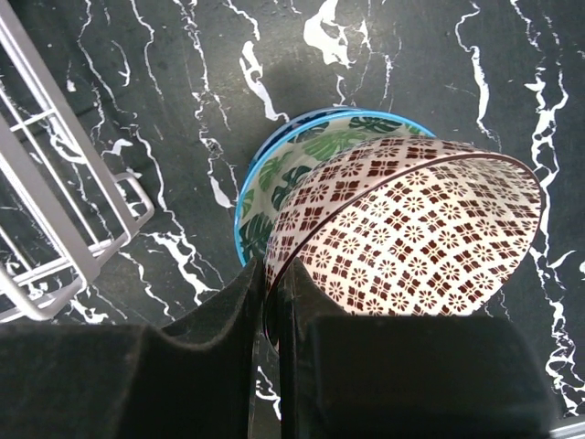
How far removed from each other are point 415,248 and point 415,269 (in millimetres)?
11

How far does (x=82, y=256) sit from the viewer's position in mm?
172

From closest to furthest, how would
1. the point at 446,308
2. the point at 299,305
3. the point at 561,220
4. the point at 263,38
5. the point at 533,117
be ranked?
the point at 299,305
the point at 446,308
the point at 263,38
the point at 533,117
the point at 561,220

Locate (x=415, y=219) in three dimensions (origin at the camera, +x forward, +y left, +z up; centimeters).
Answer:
(17.4, -5.9, 0.1)

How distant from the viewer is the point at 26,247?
281 millimetres

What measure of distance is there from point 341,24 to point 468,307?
0.609 feet

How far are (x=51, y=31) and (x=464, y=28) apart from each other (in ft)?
0.874

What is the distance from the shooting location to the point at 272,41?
232 millimetres

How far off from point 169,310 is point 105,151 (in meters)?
0.138

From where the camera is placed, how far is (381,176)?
0.107 m

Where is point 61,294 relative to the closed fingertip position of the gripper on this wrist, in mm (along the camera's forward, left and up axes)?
(10, 96, -15)

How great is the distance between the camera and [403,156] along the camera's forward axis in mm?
112

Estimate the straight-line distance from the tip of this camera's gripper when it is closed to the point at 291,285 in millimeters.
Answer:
42

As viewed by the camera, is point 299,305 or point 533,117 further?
point 533,117

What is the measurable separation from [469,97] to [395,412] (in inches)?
10.50

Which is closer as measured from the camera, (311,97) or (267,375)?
(311,97)

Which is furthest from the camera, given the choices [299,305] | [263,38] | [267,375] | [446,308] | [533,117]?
[267,375]

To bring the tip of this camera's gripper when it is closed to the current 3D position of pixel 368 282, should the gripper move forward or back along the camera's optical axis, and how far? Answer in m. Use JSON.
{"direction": "forward", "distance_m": 0.031}

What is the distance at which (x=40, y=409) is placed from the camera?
1.12 inches

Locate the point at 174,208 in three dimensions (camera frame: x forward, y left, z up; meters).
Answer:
(0.271, 0.090, 0.011)

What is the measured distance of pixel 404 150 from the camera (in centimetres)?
11.6

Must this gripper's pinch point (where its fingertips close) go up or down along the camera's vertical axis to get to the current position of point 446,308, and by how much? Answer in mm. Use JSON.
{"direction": "down", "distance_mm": 25}

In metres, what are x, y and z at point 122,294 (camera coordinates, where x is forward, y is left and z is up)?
(0.298, 0.143, -0.060)

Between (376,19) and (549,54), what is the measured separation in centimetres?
12.0

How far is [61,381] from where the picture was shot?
30mm

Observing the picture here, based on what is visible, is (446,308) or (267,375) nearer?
(446,308)

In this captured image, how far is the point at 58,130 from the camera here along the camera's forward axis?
24.9 centimetres
